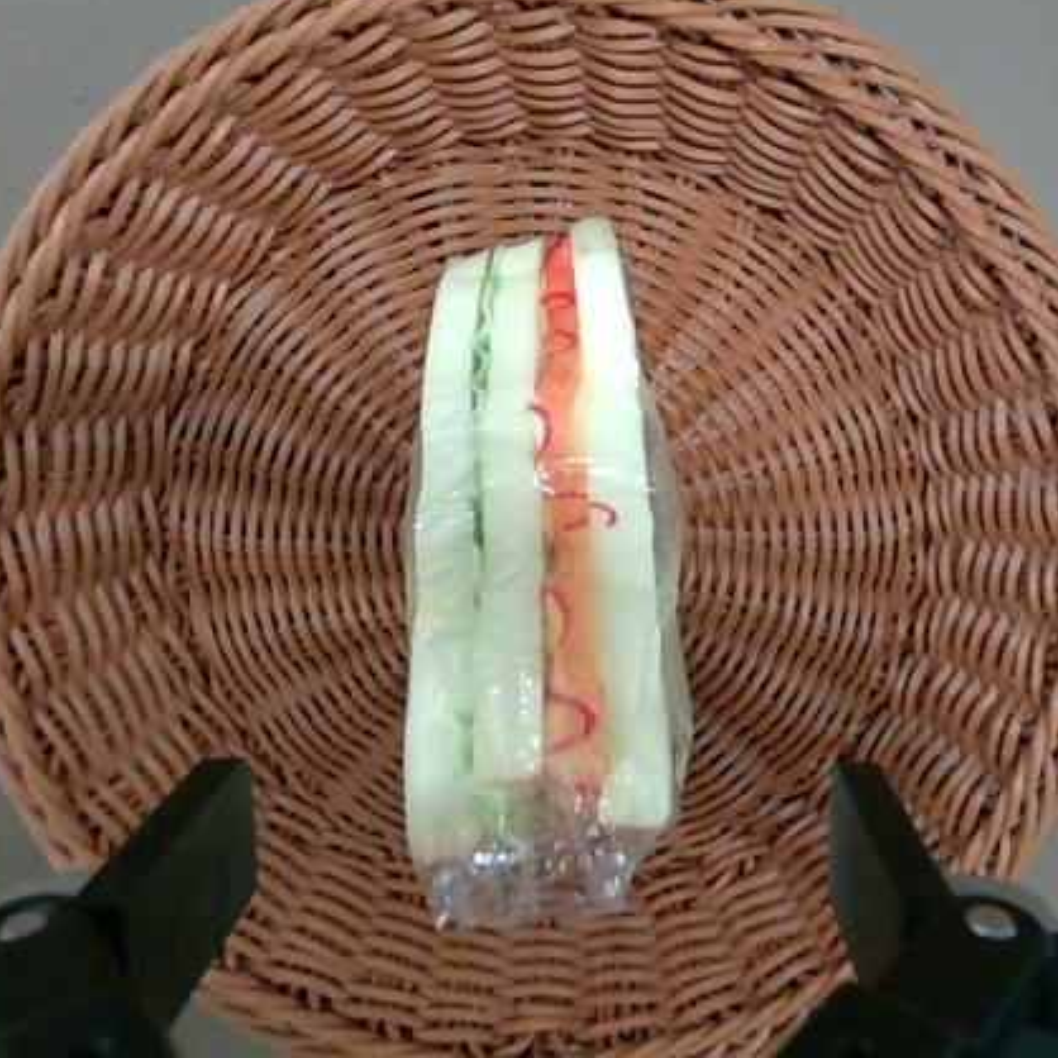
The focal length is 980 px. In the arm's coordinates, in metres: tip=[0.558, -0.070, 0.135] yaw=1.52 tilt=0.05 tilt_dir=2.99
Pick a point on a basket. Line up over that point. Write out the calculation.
Basket: pixel (186, 401)
Spot straight below the gripper: (552, 757)
Gap right in the image ≈ -0.110 m
Gap up in the image ≈ 0.057 m
Image right, in the arm's axes = (cos(yaw), sin(yaw)) = (cos(1.52), sin(1.52)) = (0.051, 0.999)
Image up, in the arm's axes = (-sin(yaw), cos(yaw)) = (-0.999, 0.051)
Move = gap right × image right + gap up × image up = -0.110 × (0.051, 0.999) + 0.057 × (-0.999, 0.051) = (-0.063, -0.107) m
New position = tip + move = (0.558, -0.070) + (-0.063, -0.107) = (0.495, -0.177) m
Length of the move = √((-0.063)² + (-0.107)²) = 0.124 m
Lined up already (within 0.02 m)? 0.124 ≥ 0.02, so no
